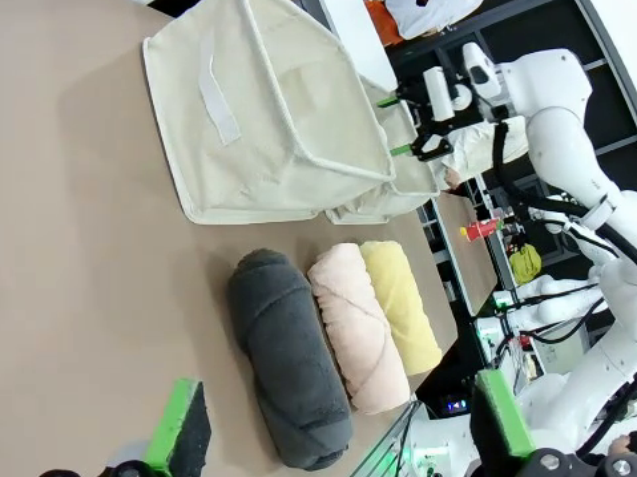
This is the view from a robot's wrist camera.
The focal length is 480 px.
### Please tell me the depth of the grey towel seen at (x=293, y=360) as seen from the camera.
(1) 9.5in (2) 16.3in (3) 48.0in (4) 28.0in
2

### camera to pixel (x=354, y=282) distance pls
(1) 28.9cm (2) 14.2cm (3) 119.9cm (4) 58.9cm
4

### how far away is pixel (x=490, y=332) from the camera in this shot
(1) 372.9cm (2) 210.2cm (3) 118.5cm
2

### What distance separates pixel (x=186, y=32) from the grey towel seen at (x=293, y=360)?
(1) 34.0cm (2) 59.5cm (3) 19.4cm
1

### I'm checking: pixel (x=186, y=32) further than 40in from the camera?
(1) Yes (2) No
2

